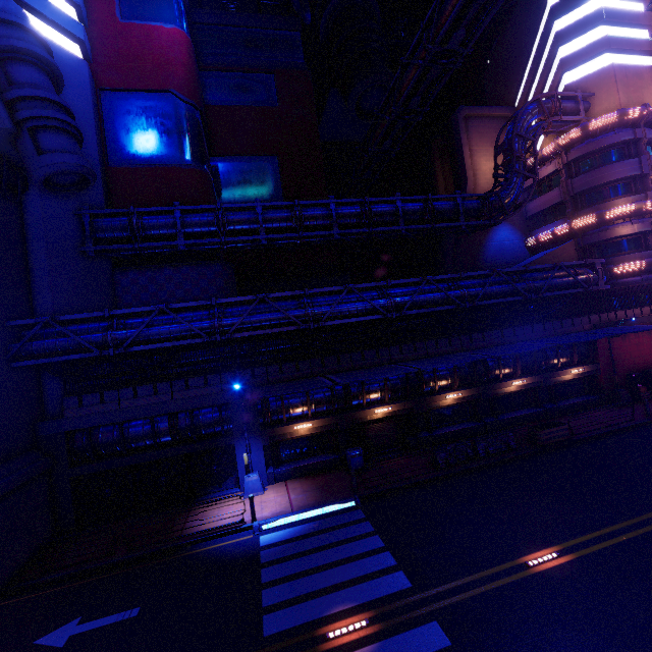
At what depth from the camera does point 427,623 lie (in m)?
8.73

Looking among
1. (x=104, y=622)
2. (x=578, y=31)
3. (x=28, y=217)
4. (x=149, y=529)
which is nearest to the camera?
(x=104, y=622)

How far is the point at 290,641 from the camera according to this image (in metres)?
8.80

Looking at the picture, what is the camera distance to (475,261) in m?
33.0

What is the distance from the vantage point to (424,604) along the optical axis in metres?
9.35

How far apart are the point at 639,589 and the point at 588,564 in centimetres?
120

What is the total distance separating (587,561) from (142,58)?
3524 cm

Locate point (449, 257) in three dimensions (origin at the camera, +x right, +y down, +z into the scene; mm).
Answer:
(12126, -6737, 31938)

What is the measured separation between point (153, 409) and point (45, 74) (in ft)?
56.3

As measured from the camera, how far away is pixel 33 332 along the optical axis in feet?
49.6

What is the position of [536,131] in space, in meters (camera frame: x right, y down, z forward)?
(18.36, -16.94, 28.45)

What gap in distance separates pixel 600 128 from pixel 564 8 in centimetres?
1221

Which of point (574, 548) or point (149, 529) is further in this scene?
point (149, 529)

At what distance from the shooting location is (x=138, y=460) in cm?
1700

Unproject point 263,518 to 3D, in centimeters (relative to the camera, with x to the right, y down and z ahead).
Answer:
(-288, 883, 1498)

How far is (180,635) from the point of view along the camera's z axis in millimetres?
9492

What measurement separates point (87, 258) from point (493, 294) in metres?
25.1

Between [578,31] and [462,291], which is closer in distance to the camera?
[462,291]

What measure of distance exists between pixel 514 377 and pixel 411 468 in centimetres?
1097

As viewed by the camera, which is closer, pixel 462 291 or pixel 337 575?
pixel 337 575

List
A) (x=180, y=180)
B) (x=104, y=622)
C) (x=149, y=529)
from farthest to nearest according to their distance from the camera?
(x=180, y=180) > (x=149, y=529) > (x=104, y=622)

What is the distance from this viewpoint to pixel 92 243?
62.5 feet

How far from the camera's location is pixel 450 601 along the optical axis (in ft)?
30.6
